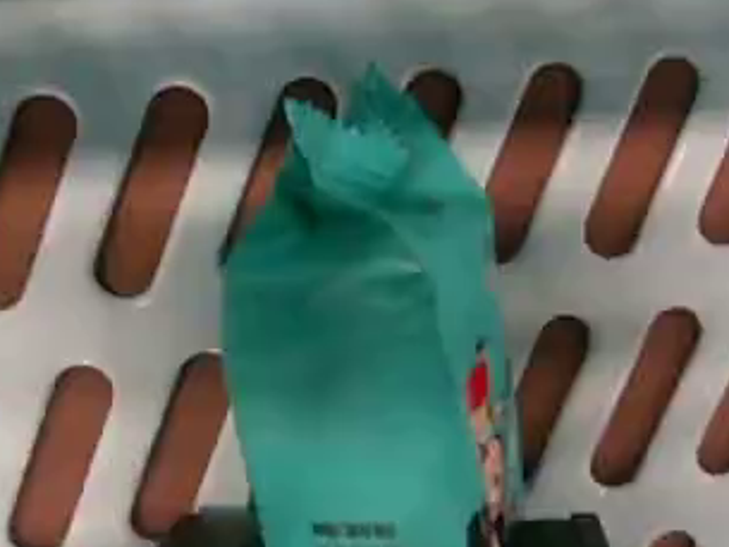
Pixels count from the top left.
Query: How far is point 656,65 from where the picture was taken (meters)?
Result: 0.161 m.
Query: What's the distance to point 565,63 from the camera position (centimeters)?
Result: 16.1 cm.
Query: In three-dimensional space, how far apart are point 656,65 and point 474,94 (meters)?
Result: 0.033 m.
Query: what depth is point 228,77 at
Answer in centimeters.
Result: 15.8 cm.
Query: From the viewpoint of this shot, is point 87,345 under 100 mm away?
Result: No.
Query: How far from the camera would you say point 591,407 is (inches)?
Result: 6.9 in.
